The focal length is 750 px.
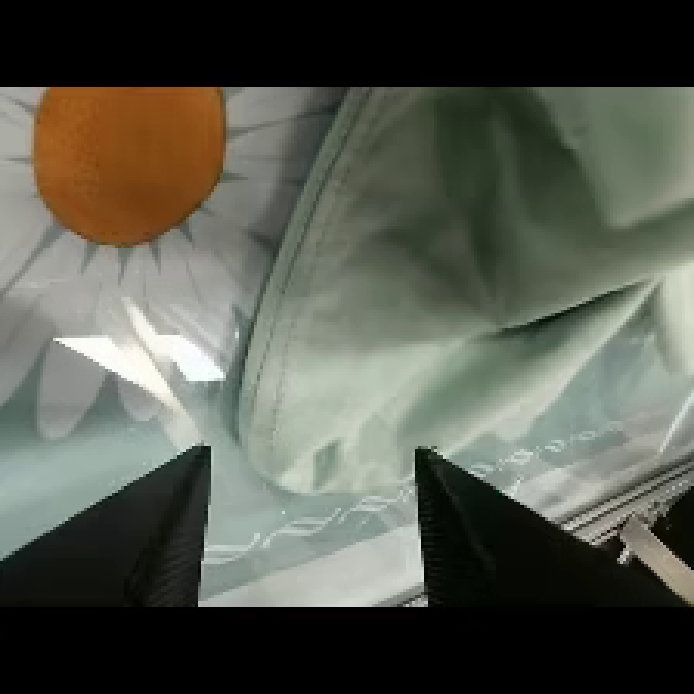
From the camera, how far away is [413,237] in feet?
0.67

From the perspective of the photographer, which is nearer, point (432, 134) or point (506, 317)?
point (432, 134)

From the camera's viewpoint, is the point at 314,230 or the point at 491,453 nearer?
the point at 314,230

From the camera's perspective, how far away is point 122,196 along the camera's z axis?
13.6cm

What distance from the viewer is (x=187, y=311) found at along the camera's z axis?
0.16m

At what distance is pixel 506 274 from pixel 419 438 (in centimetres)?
6.7

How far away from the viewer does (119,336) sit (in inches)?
6.06

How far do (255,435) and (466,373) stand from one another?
0.09m

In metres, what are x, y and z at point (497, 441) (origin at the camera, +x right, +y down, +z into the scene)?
(0.074, 0.035, 0.315)

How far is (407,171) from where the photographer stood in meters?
0.19

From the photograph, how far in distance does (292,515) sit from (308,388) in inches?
2.16

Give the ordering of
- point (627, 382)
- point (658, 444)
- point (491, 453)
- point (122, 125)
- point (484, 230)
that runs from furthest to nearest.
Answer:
point (658, 444) > point (627, 382) > point (491, 453) > point (484, 230) > point (122, 125)

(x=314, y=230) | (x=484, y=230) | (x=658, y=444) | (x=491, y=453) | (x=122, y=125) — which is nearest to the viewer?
(x=122, y=125)

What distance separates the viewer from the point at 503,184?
0.681ft

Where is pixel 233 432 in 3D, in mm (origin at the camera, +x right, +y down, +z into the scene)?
(-24, 19, 196)

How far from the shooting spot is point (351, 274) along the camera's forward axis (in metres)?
0.19

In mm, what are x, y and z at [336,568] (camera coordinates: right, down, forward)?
(5, 78, 278)

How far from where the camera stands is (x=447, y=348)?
0.24 meters

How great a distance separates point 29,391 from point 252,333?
0.180ft

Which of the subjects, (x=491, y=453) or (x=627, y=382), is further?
(x=627, y=382)

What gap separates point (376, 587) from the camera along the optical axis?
31.2 centimetres

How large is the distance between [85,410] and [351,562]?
0.15 meters

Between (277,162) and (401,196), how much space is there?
0.138 feet
